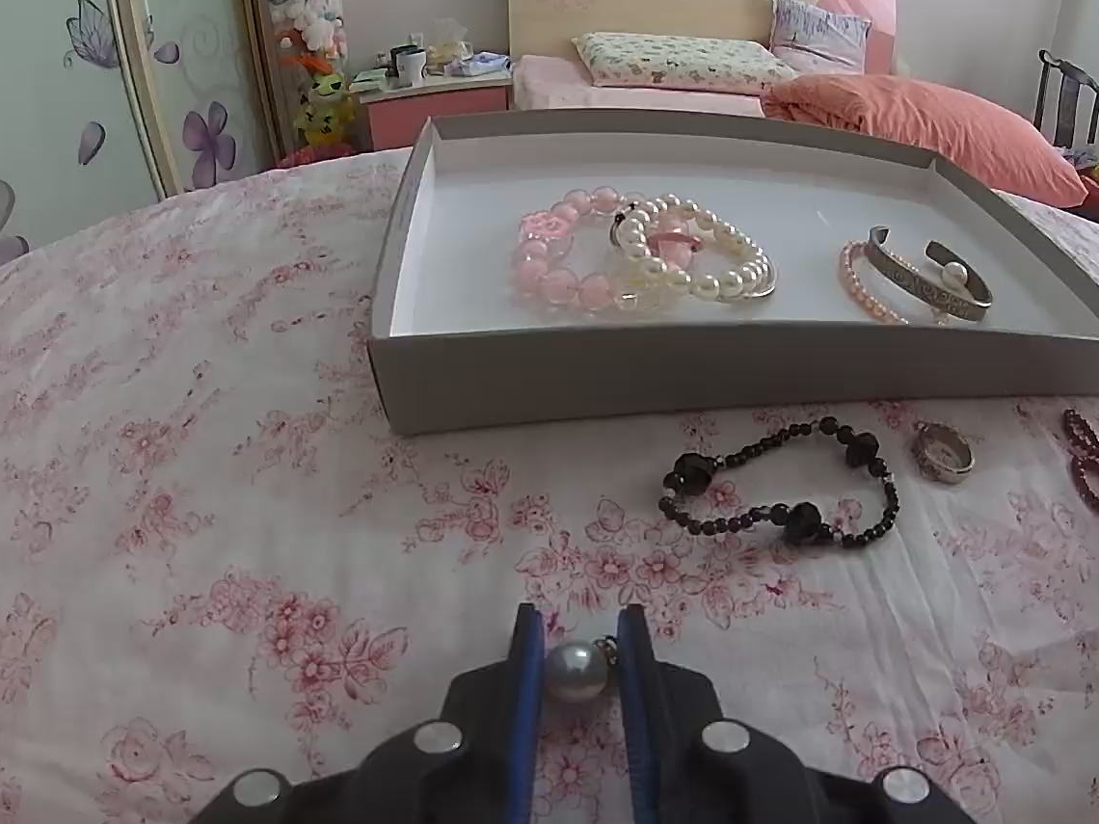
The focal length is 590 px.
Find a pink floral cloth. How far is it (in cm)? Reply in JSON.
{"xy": [149, 578], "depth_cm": 13.0}
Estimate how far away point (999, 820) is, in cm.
9.5
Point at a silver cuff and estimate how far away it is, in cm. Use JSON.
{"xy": [930, 284], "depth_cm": 20.5}
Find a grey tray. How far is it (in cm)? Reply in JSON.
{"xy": [757, 395], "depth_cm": 16.9}
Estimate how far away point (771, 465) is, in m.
0.161
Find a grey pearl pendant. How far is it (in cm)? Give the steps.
Position in the image: (578, 672)
Edge pixels: (580, 639), (580, 702)
Apparent span = 702 - 639 = 63 px
Actual span ≈ 1.3 cm
Depth = focal length · actual span / apparent span = 590 · 1.3 / 63 = 12.2 cm
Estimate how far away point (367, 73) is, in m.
1.476
